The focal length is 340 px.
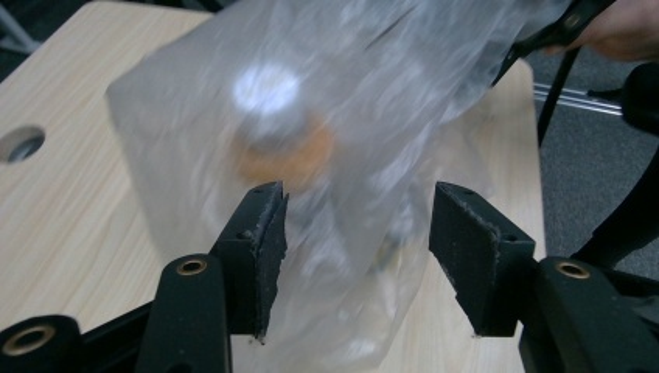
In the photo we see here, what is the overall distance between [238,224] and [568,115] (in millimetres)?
1353

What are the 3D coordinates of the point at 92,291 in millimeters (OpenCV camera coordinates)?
(-190, 84, 268)

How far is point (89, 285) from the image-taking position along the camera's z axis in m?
0.271

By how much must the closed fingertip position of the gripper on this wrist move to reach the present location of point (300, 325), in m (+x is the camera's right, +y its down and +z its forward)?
(-0.031, 0.094, 0.132)

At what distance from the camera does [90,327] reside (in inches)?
10.03

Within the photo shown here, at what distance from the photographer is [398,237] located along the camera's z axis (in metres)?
0.281

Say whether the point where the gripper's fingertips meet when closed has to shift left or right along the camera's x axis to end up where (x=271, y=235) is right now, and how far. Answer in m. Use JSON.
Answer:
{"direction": "left", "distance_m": 0.024}

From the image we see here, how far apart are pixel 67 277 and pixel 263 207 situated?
0.281 m

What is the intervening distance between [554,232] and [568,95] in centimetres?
53.8

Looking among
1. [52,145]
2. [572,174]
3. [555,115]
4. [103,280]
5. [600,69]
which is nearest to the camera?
[103,280]

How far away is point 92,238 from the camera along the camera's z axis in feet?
0.955

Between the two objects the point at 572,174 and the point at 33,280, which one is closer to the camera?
the point at 33,280

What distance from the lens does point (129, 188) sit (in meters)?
0.316

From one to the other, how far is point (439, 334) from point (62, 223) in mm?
333

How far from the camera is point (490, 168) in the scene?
0.321m

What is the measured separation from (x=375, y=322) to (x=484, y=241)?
0.199 meters

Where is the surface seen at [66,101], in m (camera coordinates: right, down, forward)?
(-0.295, -0.095, 0.375)

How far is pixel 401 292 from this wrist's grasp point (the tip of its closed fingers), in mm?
175

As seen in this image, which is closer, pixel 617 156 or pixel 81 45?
pixel 81 45

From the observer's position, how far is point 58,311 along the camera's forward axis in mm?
261

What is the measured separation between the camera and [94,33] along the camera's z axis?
43.5cm

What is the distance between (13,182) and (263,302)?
38.0 cm

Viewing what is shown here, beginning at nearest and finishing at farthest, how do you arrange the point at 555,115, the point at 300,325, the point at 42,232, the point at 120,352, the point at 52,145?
1. the point at 120,352
2. the point at 300,325
3. the point at 42,232
4. the point at 52,145
5. the point at 555,115

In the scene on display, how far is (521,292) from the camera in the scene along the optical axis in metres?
0.073

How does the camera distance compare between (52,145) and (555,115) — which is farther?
(555,115)

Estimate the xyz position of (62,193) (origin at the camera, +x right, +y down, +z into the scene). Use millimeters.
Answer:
(-251, 6, 315)

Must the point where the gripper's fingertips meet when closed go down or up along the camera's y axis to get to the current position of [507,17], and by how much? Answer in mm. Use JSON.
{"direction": "up", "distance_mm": 102}
